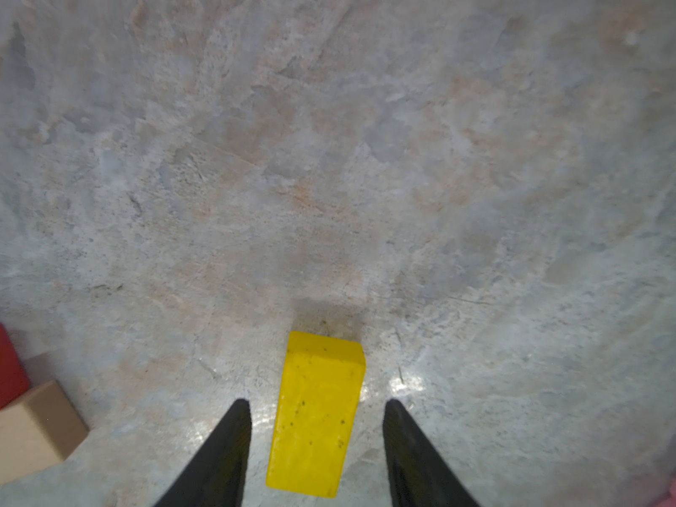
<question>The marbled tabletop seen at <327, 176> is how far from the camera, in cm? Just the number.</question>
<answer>10.6</answer>
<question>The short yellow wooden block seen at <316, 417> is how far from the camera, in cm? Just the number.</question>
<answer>11.0</answer>
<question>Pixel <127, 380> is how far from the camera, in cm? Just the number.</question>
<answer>12.1</answer>
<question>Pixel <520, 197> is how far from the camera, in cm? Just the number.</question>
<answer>11.0</answer>
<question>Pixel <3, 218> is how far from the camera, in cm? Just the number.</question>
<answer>10.4</answer>
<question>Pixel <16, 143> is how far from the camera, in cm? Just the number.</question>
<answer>9.8</answer>
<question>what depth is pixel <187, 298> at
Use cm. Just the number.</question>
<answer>11.4</answer>
